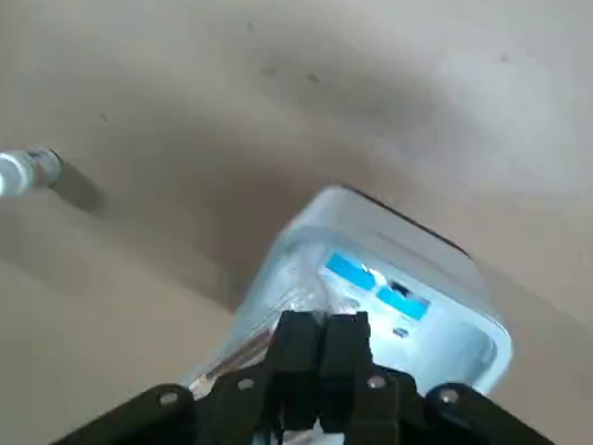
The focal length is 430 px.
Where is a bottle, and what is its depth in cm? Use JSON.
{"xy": [22, 169], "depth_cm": 33.7}
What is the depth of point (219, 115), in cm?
34.4
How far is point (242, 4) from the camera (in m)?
0.318
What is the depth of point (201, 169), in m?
0.358
